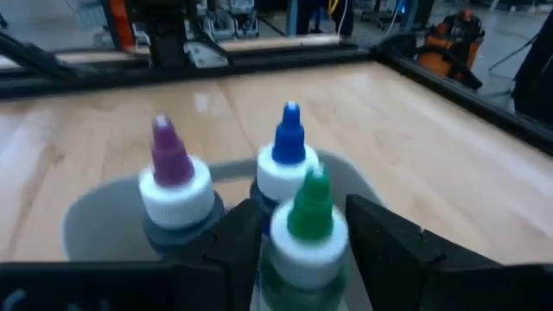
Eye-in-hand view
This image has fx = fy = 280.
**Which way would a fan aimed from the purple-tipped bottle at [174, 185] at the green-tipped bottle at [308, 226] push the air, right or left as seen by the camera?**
right

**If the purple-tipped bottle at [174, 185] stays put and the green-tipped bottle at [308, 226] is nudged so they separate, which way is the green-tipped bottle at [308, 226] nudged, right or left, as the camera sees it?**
right

